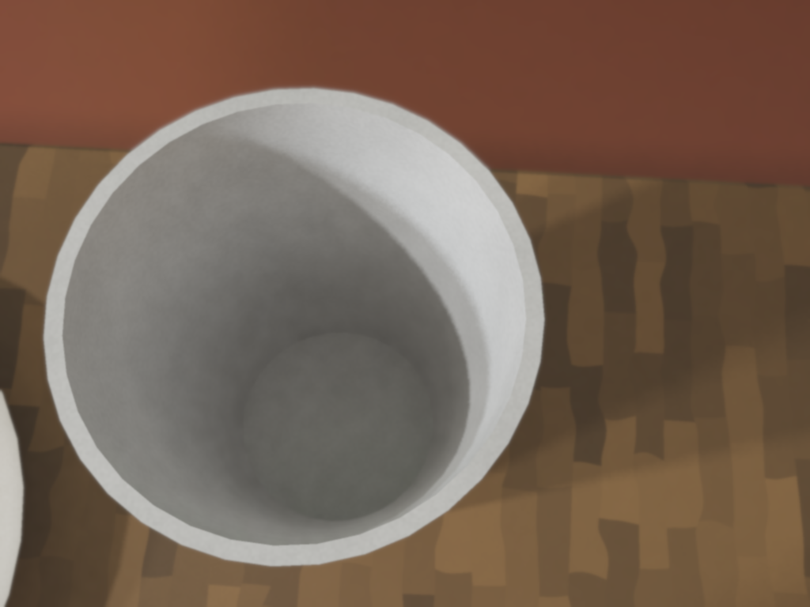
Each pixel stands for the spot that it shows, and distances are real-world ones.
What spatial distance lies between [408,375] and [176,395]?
0.075m

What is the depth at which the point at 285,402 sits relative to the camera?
0.258m

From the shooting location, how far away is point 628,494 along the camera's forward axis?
25.4 centimetres

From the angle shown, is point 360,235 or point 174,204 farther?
point 360,235

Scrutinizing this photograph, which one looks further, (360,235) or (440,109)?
(440,109)

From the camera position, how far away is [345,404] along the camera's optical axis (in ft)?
0.845

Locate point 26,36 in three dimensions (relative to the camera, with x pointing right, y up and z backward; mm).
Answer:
(-424, 299, -1054)

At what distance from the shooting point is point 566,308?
0.270m

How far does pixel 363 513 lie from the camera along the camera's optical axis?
249 millimetres

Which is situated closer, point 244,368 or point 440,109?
point 244,368

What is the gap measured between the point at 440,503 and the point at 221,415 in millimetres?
105

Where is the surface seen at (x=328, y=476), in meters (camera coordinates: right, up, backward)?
(-0.020, -0.046, -0.252)

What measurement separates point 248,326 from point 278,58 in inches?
33.94

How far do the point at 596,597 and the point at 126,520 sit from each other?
126 mm

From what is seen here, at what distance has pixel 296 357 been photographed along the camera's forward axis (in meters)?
0.262

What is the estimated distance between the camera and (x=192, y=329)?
0.693ft

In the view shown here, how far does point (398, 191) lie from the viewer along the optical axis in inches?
7.34
